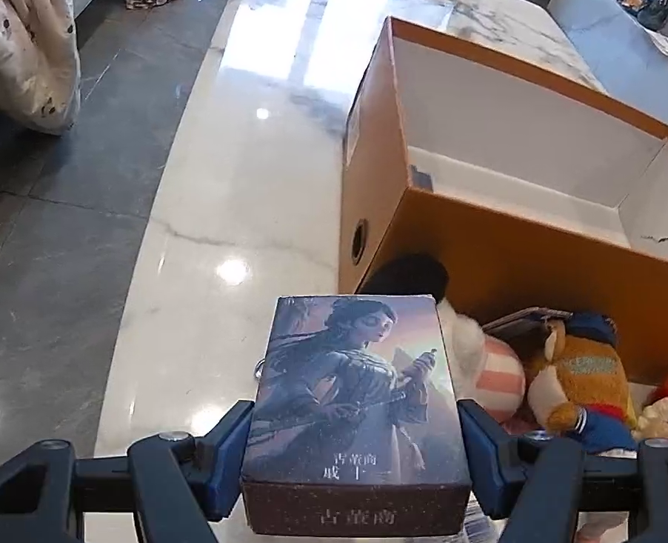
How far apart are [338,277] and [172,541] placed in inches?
11.63

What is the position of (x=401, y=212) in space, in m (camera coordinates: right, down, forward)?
(0.031, -0.027, 0.256)

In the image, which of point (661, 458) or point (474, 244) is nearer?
point (661, 458)

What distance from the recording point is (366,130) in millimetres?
365

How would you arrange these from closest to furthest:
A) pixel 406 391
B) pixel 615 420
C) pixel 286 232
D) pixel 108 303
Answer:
pixel 406 391, pixel 615 420, pixel 286 232, pixel 108 303

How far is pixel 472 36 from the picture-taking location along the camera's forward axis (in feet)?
2.38

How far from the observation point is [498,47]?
0.73m

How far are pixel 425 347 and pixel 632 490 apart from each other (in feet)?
0.23

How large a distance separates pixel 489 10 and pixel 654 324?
2.359ft

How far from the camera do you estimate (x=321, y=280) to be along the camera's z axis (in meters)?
0.35

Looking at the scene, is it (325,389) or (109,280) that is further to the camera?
(109,280)

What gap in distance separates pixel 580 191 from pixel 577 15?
215.3cm

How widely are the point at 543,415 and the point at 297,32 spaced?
0.48 metres

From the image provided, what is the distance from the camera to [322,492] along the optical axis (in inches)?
4.39

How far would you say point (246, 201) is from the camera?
1.253 ft

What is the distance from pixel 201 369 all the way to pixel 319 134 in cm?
24.2

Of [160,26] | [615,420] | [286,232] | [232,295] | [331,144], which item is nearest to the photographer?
[615,420]

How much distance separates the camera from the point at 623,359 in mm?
343

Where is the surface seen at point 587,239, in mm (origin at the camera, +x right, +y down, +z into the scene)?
(127, -17, 259)

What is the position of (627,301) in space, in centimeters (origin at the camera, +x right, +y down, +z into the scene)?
(17.3, 1.7, 29.4)

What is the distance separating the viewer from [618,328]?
0.32 m

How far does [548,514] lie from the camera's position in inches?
2.79

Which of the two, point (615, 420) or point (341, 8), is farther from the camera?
point (341, 8)
